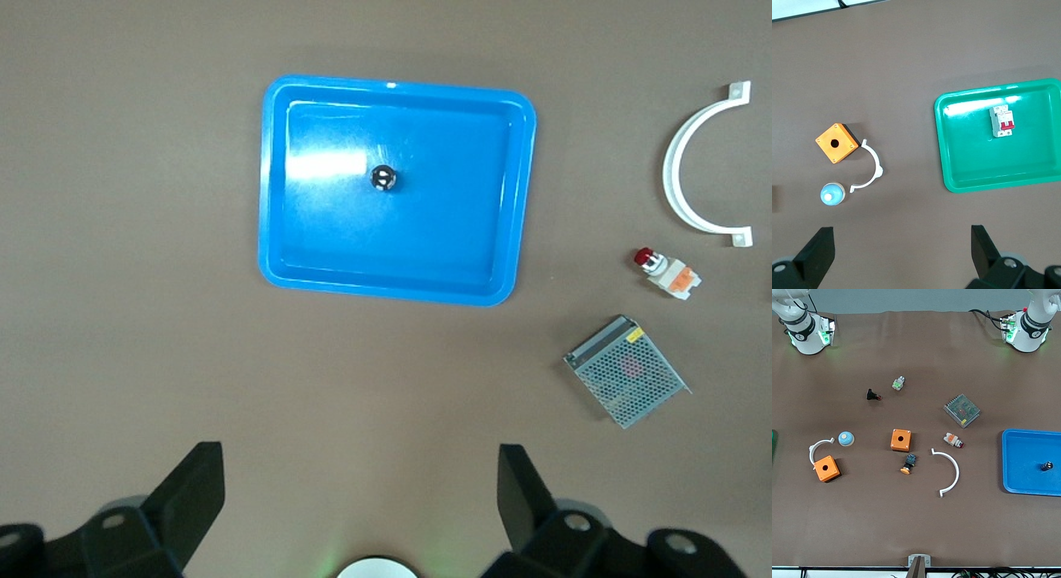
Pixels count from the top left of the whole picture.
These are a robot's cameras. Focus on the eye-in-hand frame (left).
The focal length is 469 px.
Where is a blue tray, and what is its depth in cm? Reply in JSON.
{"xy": [326, 217], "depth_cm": 61.9}
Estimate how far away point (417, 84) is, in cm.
55.7
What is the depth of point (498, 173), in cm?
59.7
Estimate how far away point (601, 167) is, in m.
0.590
